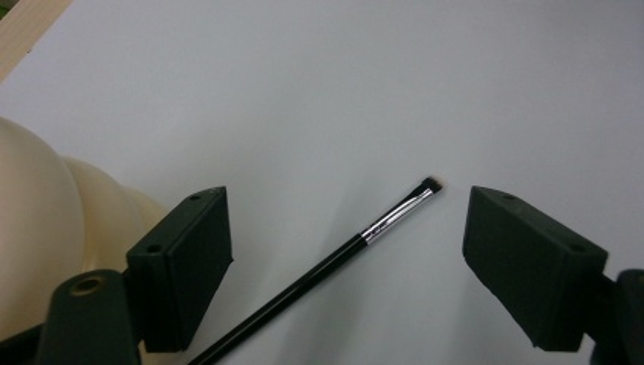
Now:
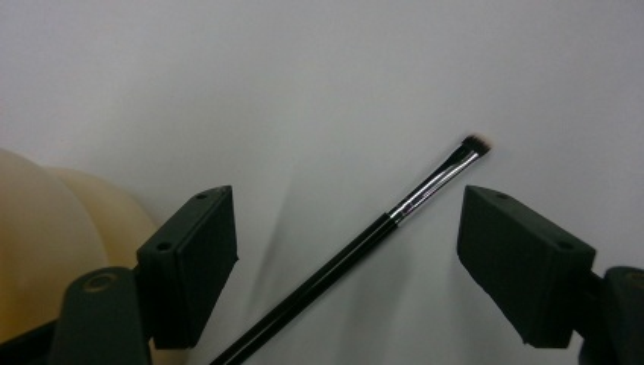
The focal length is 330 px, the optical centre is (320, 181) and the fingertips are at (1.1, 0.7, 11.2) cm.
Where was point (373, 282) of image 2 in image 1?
[344, 292]
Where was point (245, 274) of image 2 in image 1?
[246, 274]
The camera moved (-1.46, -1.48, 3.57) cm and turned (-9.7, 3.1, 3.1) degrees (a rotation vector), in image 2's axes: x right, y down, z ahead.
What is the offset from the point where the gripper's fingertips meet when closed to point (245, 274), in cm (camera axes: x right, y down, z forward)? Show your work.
Match in image 1: (246, 274)
Lens distortion: small
With the camera's turn undone = (246, 274) rotated by (9.7, -3.1, -3.1) degrees = (233, 221)
Shift in y = 221 − 274 = -53 px
Pixels from centre = 221 − 181 = 40 px
Depth = (focal length × move down − pixels from centre × move ahead) ÷ shift = (330 × (-1.48) − 40 × 3.57) ÷ (-53) = (-488.4 − 142.8) ÷ (-53) = -631.2 ÷ (-53) = 11.9 cm
Right of the camera = (x − centre x) × depth ÷ focal length = (245 − 320) × 11.9 ÷ 330 = -2.7 cm
Down from the camera = (y − centre y) × depth ÷ focal length = (274 − 181) × 11.9 ÷ 330 = 3.4 cm
From the fingertips = (right, down, depth) − fingertips = (-2.7, 3.4, 11.9) − (1.1, 0.7, 11.2) = (-3.8, 2.7, 0.7) cm
If I closed now, would that point be between the fingertips? no
